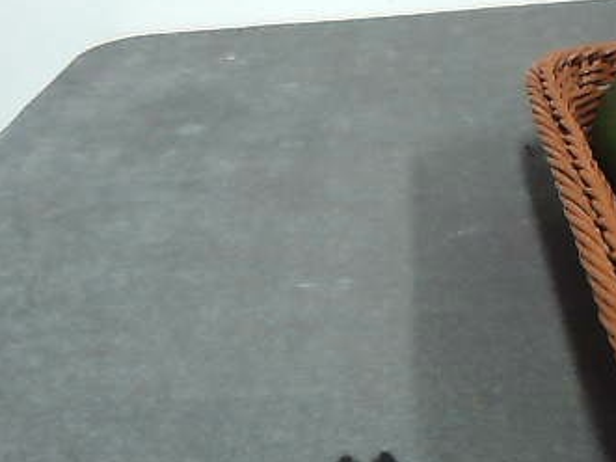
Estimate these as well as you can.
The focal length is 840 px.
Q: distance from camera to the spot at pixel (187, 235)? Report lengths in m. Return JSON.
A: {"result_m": 0.430}
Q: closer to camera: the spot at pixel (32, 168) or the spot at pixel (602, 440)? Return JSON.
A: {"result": "spot at pixel (602, 440)"}
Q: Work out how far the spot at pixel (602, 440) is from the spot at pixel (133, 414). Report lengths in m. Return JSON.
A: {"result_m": 0.168}
